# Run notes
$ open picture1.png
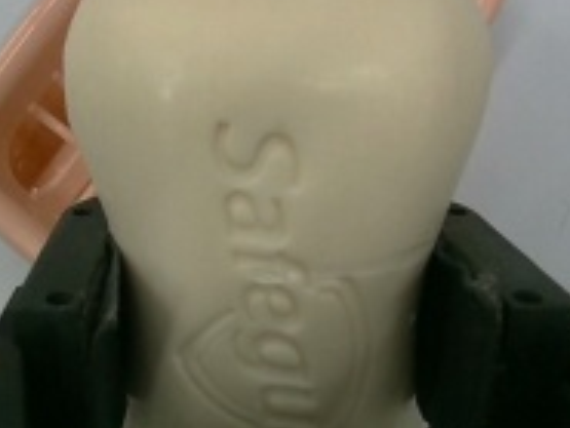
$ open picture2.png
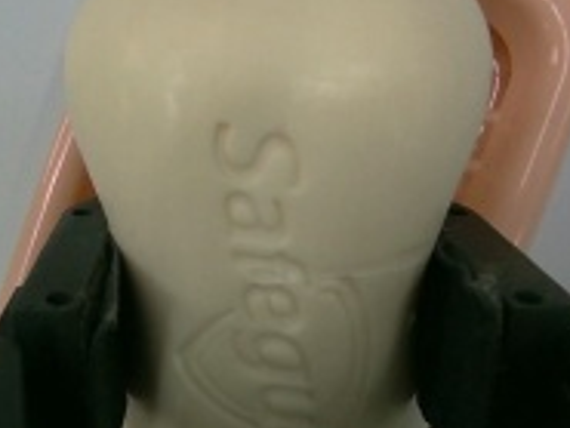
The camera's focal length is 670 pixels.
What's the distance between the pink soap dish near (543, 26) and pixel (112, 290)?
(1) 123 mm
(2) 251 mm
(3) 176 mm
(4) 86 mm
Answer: 4
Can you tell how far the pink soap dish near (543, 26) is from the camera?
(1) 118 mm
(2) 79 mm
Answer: 1
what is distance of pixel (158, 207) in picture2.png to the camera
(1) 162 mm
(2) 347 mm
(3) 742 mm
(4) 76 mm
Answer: 4
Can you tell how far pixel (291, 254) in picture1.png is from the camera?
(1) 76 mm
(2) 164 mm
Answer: 1
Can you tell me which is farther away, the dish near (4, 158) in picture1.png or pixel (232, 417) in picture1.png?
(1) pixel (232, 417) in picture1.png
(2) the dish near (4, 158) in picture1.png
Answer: 2
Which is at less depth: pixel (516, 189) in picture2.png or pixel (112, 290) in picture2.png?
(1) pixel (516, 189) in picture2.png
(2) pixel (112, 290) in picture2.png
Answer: 2
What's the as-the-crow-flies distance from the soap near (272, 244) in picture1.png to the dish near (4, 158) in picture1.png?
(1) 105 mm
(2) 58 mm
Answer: 1
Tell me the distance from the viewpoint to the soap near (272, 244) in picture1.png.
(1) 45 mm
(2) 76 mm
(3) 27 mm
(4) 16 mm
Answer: 2
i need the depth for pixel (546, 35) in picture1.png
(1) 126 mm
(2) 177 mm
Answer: 2
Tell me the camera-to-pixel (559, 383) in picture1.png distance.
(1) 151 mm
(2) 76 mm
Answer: 2
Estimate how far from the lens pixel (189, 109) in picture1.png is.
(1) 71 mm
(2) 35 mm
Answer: 1
